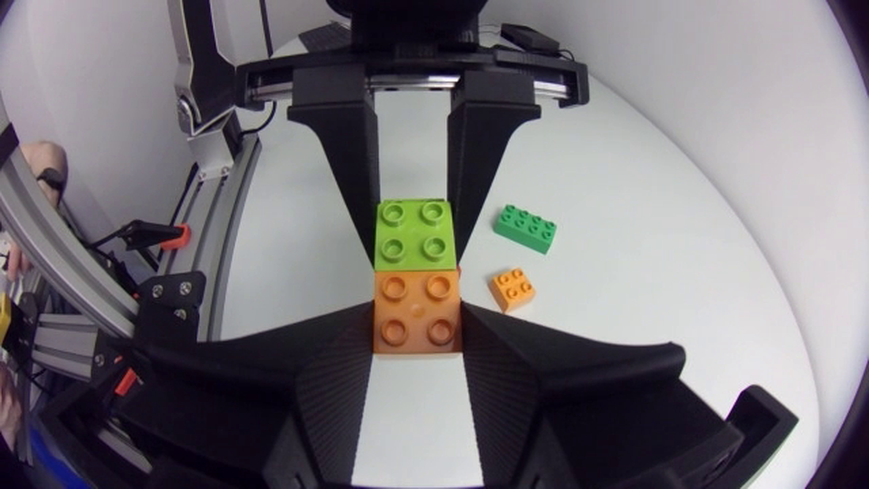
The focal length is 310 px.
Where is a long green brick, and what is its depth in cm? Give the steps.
Pixel: (524, 227)
Edges: (497, 216), (552, 240)
Span in the image = √((552 - 497)² + (240 - 216)²) = 60 px
Real span ≈ 6.5 cm
Depth = focal length · real span / span in the image = 310 · 6.5 / 60 = 33.6 cm
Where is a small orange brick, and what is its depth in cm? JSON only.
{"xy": [512, 287], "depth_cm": 26.9}
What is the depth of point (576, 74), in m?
0.12
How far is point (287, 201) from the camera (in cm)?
36.3
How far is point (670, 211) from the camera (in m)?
0.38
